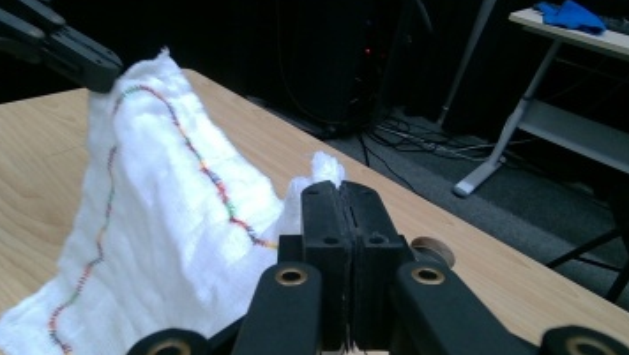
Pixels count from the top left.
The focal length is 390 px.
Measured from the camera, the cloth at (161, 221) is 19.0 centimeters away.
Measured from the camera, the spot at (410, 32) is 181.4 centimeters away.
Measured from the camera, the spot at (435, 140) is 209.0 centimeters away.
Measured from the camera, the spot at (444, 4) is 189.9 centimeters away.
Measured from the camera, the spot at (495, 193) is 178.0 centimeters away.
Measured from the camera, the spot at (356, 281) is 7.9 centimeters away.
